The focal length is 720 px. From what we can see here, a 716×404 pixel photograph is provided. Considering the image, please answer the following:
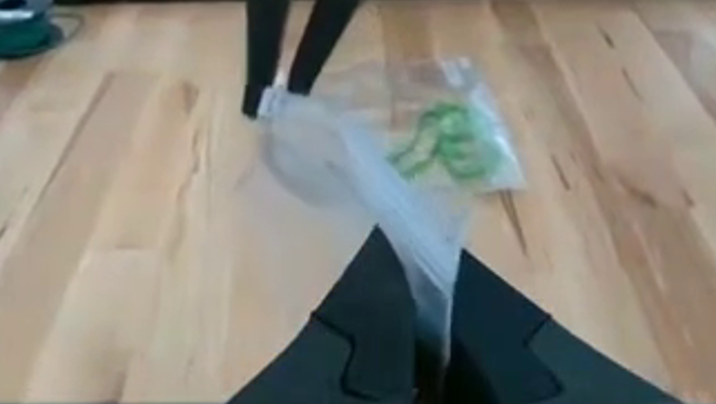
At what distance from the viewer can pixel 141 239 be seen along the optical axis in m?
0.414

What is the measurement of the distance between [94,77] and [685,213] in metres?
0.427

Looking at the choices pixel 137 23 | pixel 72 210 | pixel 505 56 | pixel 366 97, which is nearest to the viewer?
pixel 72 210

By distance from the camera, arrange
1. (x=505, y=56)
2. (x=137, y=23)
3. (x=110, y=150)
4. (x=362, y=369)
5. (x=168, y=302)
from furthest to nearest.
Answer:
1. (x=137, y=23)
2. (x=505, y=56)
3. (x=110, y=150)
4. (x=168, y=302)
5. (x=362, y=369)

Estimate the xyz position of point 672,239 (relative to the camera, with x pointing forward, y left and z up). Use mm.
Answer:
(406, -175, -21)

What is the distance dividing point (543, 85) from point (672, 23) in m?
0.160

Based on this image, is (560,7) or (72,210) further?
(560,7)

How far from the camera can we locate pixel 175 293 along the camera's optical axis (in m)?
0.382

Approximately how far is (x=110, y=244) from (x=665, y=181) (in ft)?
1.092

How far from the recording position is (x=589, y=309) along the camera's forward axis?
37.1cm

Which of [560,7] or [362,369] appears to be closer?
[362,369]

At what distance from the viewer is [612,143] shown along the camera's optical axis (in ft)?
1.562

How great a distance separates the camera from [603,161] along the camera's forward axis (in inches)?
18.17

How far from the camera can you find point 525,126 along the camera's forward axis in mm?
491

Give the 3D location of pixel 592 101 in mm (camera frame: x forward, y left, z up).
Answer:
(514, -167, 72)

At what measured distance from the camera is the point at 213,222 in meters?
0.423

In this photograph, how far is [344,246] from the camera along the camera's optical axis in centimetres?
40.7

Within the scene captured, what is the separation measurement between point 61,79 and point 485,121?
32.5 cm

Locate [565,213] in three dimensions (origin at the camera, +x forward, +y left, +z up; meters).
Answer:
(0.425, -0.121, -0.006)

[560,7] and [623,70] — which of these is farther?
[560,7]

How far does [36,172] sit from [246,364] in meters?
0.213

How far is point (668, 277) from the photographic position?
1.266ft
